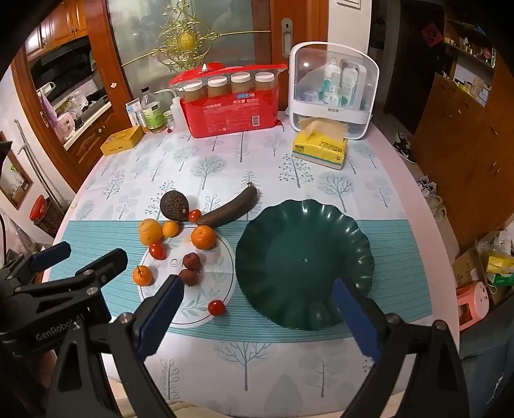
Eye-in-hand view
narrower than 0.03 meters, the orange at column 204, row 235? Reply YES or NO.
NO
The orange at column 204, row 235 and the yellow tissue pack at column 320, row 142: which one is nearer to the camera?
orange
